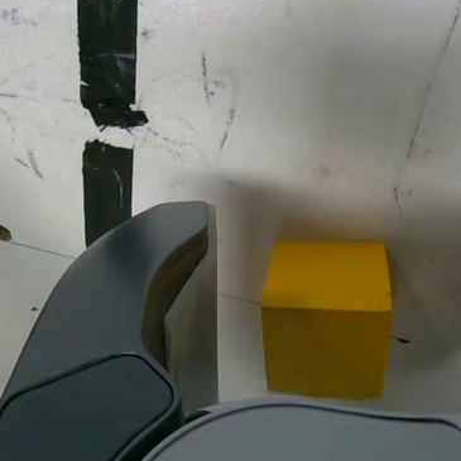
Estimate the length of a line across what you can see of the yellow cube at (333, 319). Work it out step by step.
Actual size ≈ 3.9 cm
Edges: (261, 317), (391, 321)
Size in the image = √((391 - 261)² + (321 - 317)²) = 130 px
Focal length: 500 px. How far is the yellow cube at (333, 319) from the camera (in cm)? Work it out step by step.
Distance = focal length × actual size / size in the image = 500 × 3.9 / 130 = 15.0 cm
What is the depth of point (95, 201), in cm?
19.6
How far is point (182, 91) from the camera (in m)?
0.163
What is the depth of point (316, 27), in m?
0.143
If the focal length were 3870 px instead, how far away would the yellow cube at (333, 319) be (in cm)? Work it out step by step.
Distance = focal length × actual size / size in the image = 3870 × 3.9 / 130 = 116.1 cm
